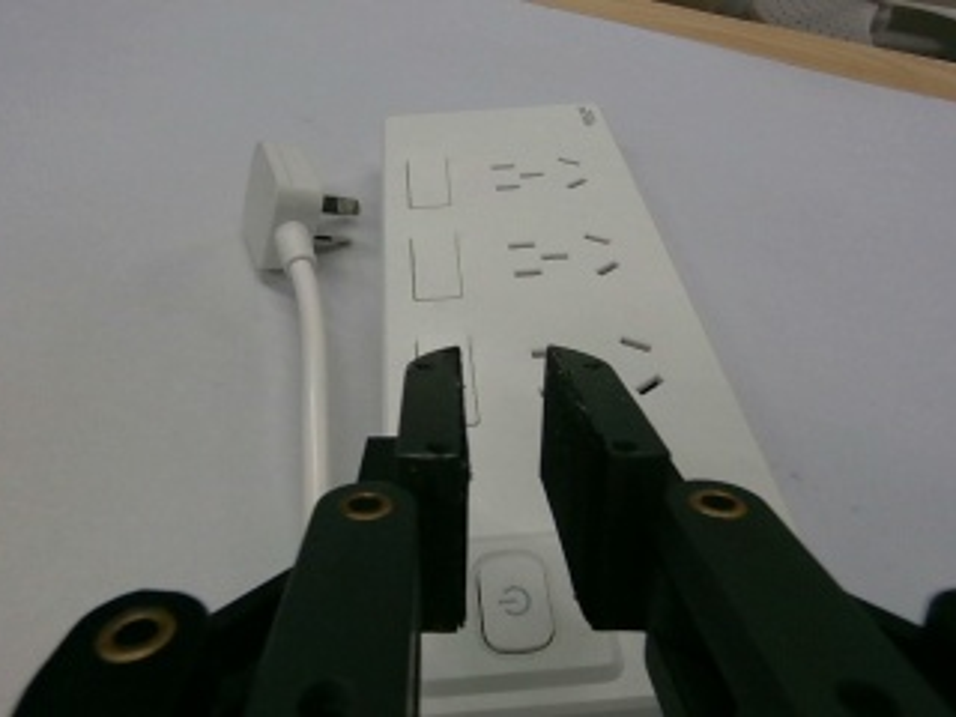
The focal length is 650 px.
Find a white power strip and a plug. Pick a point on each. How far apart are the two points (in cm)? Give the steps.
White power strip: pixel (530, 264), depth ~ 18.8 cm
Plug: pixel (288, 201), depth ~ 20.4 cm
Offset across the image ~ 7.7 cm
Depth offset = 20.4 - 18.8 = 1.6 cm
Distance = sqrt(offset across the image**2 + depth offset**2) = sqrt(7.7**2 + 1.6**2) = 7.9 cm
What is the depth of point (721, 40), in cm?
36.0
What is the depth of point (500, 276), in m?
0.18
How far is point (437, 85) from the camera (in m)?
0.32
